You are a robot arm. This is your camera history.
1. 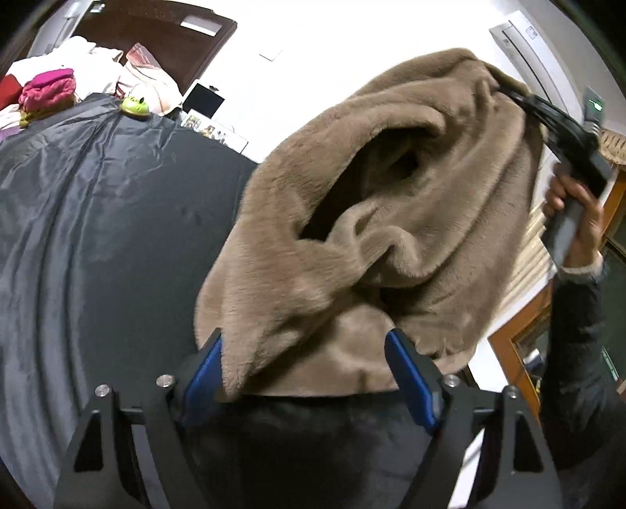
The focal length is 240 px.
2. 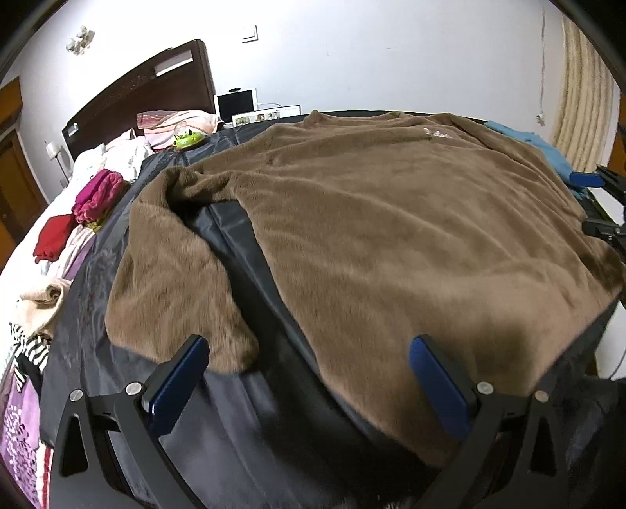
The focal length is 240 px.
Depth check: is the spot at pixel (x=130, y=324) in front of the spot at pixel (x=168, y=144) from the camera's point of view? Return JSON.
{"result": true}
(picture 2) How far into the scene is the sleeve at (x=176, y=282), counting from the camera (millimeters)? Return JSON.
{"result_mm": 160}
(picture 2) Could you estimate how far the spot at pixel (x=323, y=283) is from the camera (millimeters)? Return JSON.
{"result_mm": 168}
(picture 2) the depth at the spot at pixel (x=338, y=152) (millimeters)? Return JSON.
{"result_mm": 320}
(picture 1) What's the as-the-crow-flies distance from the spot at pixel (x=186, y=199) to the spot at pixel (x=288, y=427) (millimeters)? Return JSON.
{"result_mm": 290}
